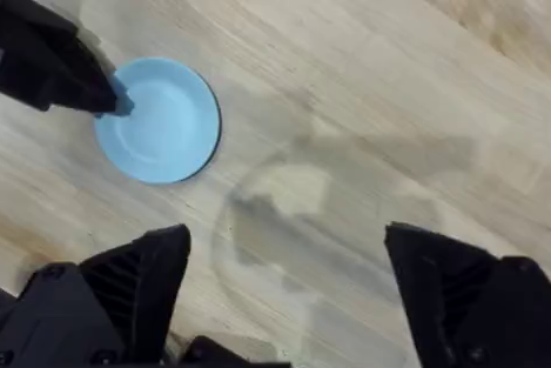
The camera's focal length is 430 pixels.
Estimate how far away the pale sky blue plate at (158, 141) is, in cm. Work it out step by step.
Actual size: about 11.4 cm
Edges: (137, 179), (184, 65)
Size in pixels = sqrt((184 - 137)^2 + (179 - 65)^2) = 123 px
Depth = focal length * actual size / size in pixels = 430 * 11.4 / 123 = 39.9 cm
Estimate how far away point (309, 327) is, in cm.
43.1
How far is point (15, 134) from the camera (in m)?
0.41
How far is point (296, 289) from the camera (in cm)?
42.5
